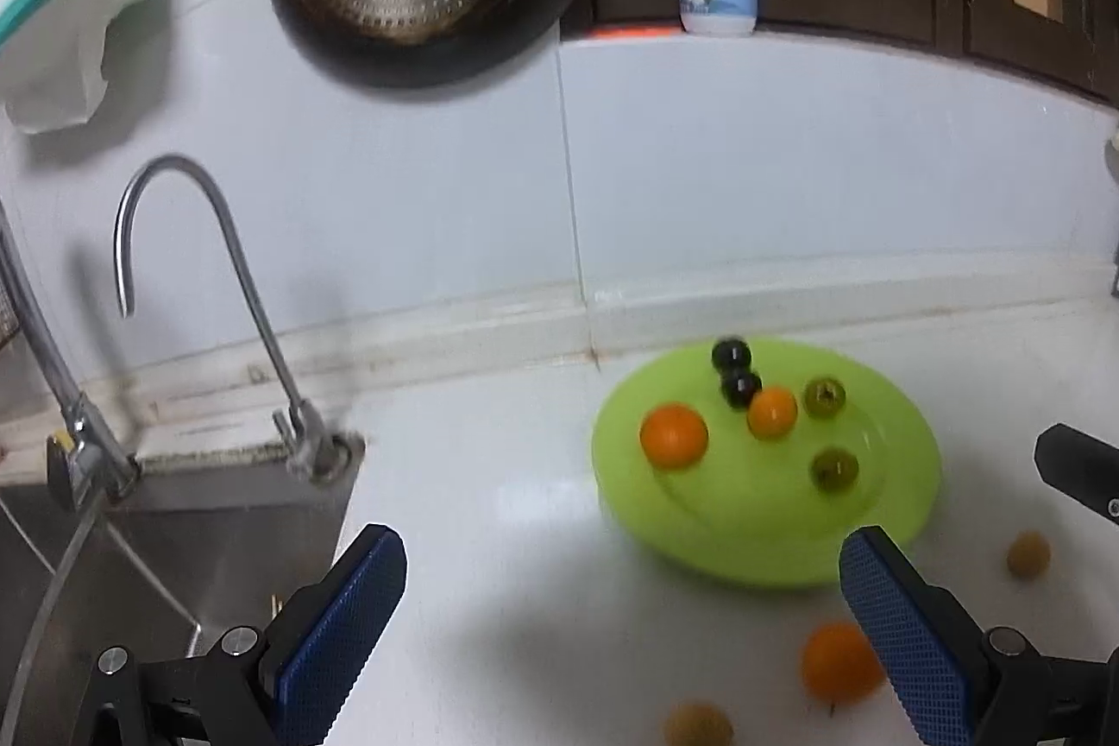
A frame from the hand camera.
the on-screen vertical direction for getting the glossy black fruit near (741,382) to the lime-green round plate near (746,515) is down
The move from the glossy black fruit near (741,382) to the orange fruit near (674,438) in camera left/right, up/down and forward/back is 4.9 cm left, 3.1 cm down and 4.4 cm back.
